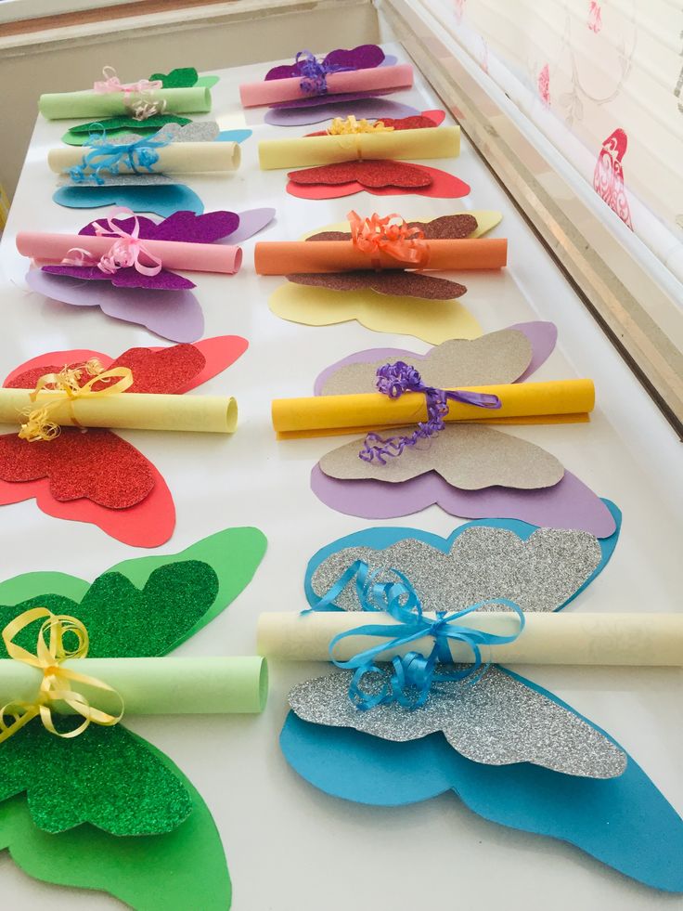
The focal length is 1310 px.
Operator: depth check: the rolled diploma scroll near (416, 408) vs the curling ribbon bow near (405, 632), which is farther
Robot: The rolled diploma scroll
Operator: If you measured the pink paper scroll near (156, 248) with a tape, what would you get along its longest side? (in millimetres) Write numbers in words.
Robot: One hundred eighty-eight millimetres
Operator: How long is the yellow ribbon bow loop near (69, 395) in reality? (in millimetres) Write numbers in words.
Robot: Eighty-nine millimetres
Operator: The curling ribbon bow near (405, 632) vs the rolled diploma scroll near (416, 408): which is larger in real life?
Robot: The rolled diploma scroll
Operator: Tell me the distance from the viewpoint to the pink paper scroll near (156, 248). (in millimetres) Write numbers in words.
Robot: One thousand ninety-two millimetres
